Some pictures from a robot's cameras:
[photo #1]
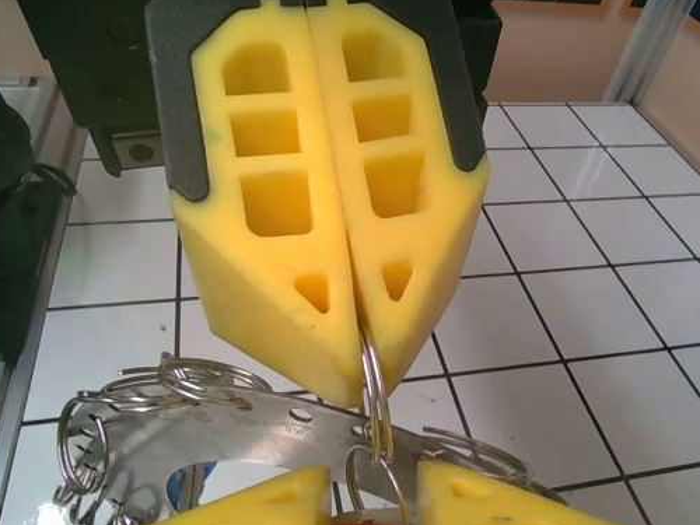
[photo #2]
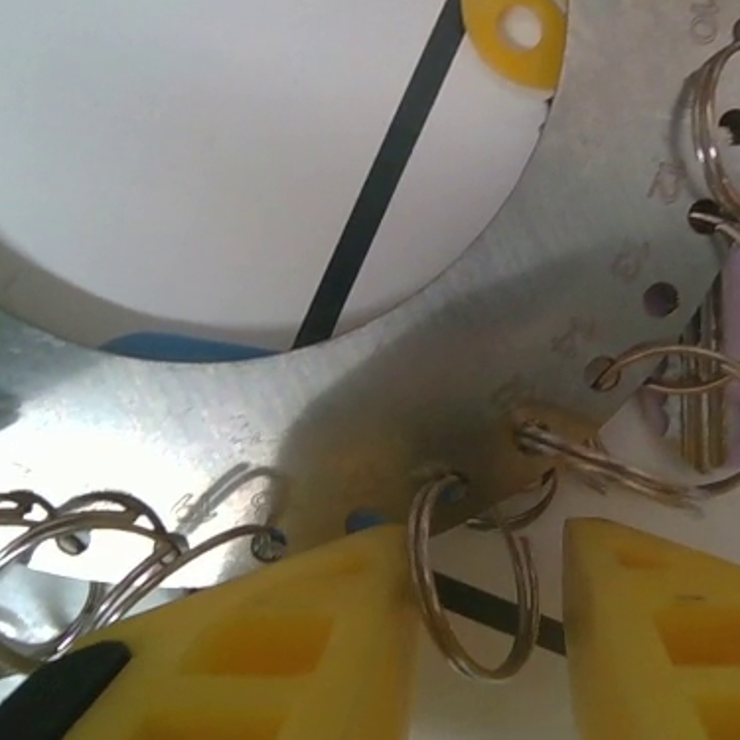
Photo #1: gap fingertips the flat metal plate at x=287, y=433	1 inch
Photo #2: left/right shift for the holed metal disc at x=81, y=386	Left by 2 inches
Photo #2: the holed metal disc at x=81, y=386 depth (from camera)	4 inches
